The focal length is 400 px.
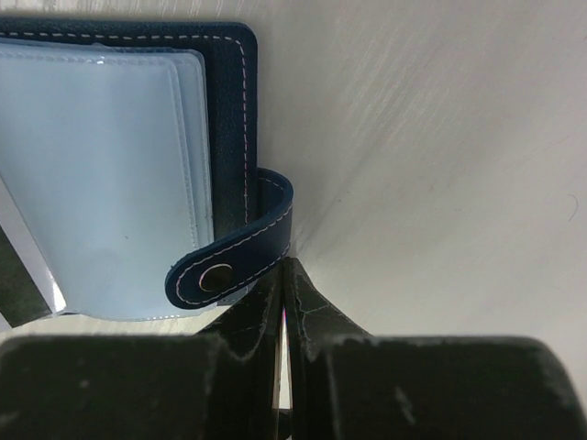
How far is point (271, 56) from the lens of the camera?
0.104m

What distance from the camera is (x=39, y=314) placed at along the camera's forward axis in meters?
0.136

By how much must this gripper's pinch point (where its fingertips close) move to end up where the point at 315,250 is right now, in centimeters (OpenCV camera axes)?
(1.3, -0.6, 0.3)

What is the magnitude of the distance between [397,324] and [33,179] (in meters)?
0.162

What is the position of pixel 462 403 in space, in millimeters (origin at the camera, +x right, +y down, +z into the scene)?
(13, 14, 31)

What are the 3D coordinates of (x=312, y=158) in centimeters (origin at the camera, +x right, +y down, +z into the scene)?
(0.6, -2.0, 12.6)

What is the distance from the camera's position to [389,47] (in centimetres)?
10.7

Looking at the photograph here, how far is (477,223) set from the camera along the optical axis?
0.156 meters

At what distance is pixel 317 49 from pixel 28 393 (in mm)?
98

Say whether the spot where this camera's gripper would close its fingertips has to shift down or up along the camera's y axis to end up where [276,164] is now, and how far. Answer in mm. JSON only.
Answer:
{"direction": "up", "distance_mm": 35}

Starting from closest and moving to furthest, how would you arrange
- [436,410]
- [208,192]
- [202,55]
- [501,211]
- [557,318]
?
[436,410] → [202,55] → [208,192] → [501,211] → [557,318]

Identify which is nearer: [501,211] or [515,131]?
[515,131]

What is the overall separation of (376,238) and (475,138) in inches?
1.94

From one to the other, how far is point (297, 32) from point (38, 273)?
109 millimetres

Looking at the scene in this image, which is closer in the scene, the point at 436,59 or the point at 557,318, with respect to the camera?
the point at 436,59

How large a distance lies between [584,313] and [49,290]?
253 mm

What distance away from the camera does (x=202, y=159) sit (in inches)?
4.33

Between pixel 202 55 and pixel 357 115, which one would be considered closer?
pixel 202 55

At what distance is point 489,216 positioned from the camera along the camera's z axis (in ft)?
0.508

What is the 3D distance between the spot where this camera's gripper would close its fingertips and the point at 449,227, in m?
0.067

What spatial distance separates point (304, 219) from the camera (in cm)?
14.1

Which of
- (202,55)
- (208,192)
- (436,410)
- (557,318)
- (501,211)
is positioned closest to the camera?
(436,410)

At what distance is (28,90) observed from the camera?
0.092 m

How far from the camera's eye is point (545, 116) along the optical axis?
0.424ft

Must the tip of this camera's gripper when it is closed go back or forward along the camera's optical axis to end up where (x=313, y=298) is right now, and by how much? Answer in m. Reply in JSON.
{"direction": "back", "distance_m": 0.047}

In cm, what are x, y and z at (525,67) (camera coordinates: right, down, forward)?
(6.8, -4.5, 11.7)
